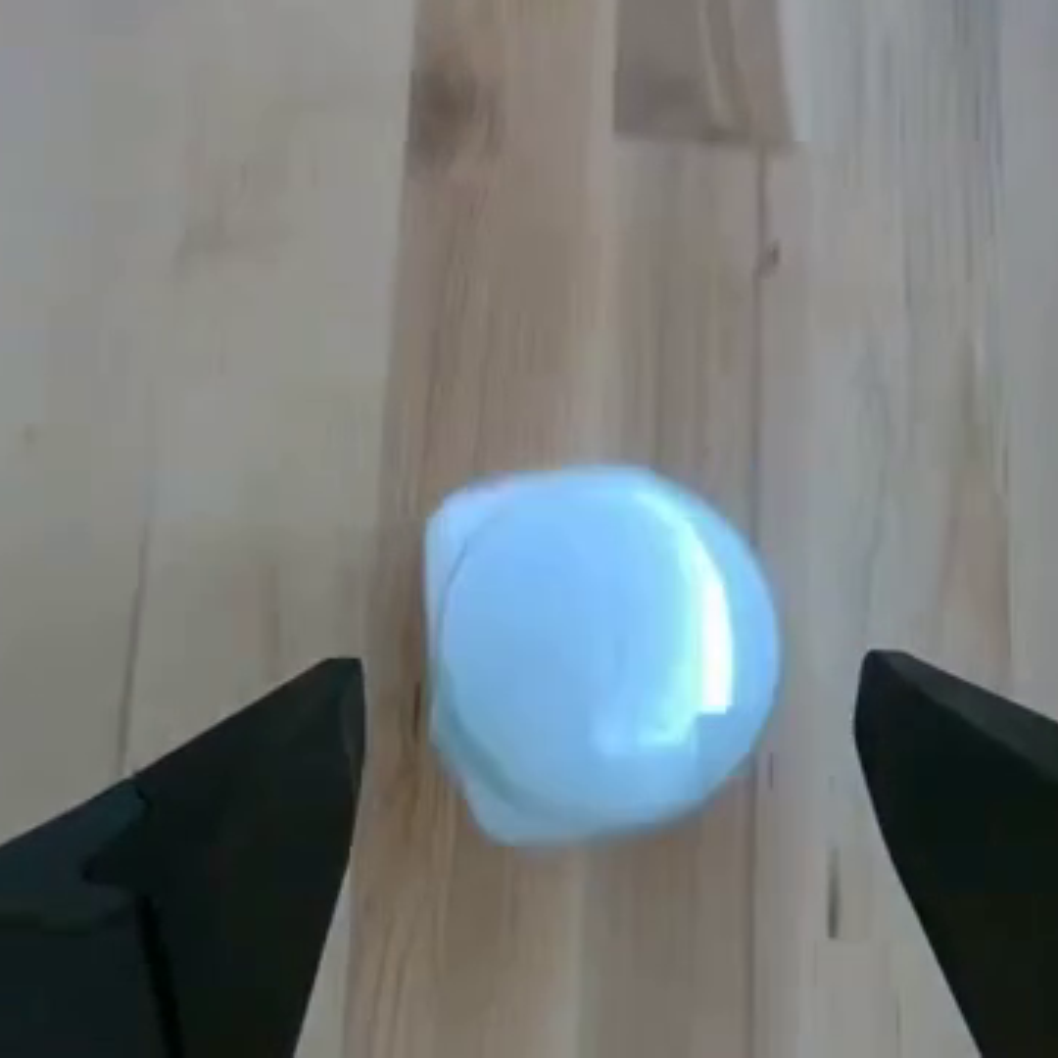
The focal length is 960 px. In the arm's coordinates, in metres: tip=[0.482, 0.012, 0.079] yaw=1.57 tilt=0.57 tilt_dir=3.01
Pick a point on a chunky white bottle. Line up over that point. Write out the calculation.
Chunky white bottle: pixel (595, 589)
Going straight down, the gripper lands at: (614, 700)
Error right in the picture ≈ -0.002 m
Error up in the picture ≈ 0.012 m
Picture right, in the arm's axes = (cos(yaw), sin(yaw)) = (cos(1.57), sin(1.57)) = (0.001, 1.000)
Picture up, in the arm's axes = (-sin(yaw), cos(yaw)) = (-1.000, 0.001)
Move = error right × picture right + error up × picture up = -0.002 × (0.001, 1.000) + 0.012 × (-1.000, 0.001) = (-0.012, -0.002) m
Target = tip + move = (0.482, 0.012) + (-0.012, -0.002) = (0.470, 0.010) m
Length of the move = √((-0.012)² + (-0.002)²) = 0.012 m
Lined up to begin with (within 0.02 m)? 0.012 < 0.02, so yes
